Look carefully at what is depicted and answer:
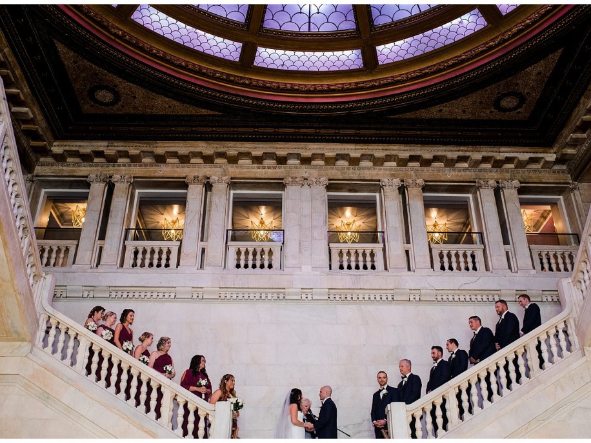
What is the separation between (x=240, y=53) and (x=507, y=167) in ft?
19.3

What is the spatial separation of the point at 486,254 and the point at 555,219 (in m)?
2.21

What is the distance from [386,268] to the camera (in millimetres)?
11623

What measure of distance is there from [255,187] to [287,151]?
3.26ft

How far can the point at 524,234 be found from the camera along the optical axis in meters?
11.9

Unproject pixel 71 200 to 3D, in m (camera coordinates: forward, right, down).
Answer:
(12.96, -4.61, -0.43)

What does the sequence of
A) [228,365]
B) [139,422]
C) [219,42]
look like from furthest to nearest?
[219,42], [228,365], [139,422]

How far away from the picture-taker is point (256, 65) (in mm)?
12459

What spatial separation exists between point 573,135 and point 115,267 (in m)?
9.01

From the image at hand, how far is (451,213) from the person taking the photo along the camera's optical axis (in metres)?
13.6

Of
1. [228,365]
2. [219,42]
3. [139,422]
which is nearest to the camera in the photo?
[139,422]

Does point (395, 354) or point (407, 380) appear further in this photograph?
point (395, 354)

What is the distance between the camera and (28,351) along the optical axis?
8.46 m

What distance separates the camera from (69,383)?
318 inches

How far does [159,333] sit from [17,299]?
2887 millimetres

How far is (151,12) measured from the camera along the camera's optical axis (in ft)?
37.8

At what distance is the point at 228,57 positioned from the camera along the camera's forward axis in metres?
12.3

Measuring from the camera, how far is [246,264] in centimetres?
1209

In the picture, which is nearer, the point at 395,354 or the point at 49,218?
the point at 395,354

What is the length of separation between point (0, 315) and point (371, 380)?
5596mm

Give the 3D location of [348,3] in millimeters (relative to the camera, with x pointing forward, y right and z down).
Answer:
(11416, 964, -3995)

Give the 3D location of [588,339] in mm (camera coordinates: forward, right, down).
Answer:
(8377, 3965, 1596)
